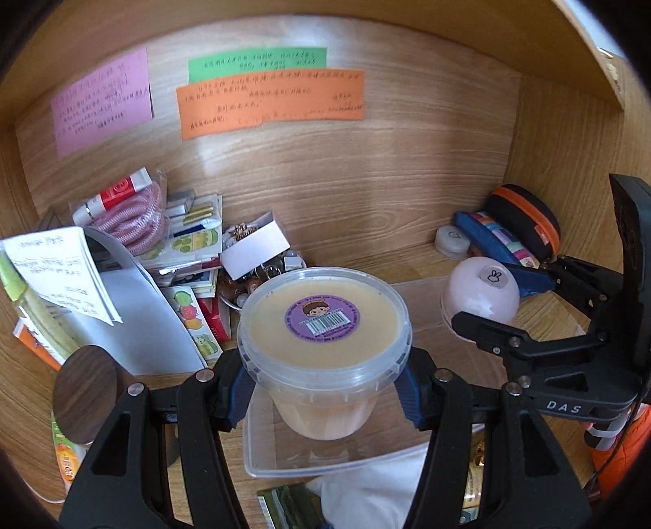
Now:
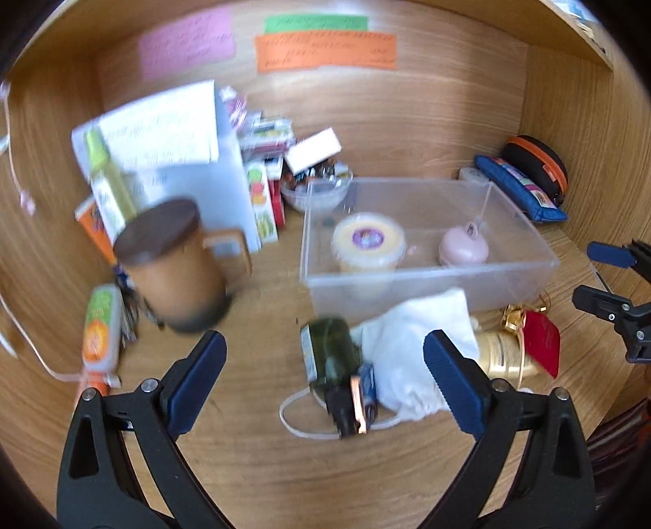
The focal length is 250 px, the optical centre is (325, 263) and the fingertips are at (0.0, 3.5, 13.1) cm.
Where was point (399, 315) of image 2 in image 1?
[357, 484]
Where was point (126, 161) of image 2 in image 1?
[40, 294]
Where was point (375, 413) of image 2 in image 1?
out of view
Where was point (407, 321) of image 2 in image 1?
[365, 493]
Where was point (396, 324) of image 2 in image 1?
[354, 494]
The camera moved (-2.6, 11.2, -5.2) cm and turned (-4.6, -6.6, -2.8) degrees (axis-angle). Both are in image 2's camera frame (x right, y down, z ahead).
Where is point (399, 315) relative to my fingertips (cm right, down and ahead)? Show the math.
In image 1: (357, 484)
Lens distortion: too large to triangulate
Estimated depth ≈ 18.8 cm
Right of the camera ≈ 5.8 cm
Down from the camera ≈ 4.1 cm
Offset = (right, down, depth) − fingertips = (5.8, 4.1, 18.8) − (0.0, 3.5, 13.1) = (5.8, 0.6, 5.7) cm
Between the fingers? no
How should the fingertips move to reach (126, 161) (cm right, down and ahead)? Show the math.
In image 1: (40, 294)
Lens distortion: too large to triangulate
Estimated depth ≈ 18.5 cm
Right of the camera ≈ -21.1 cm
Down from the camera ≈ -10.8 cm
Offset = (right, down, depth) − fingertips = (-21.1, -10.8, 18.5) − (0.0, 3.5, 13.1) = (-21.1, -14.3, 5.4) cm
Between the fingers? no
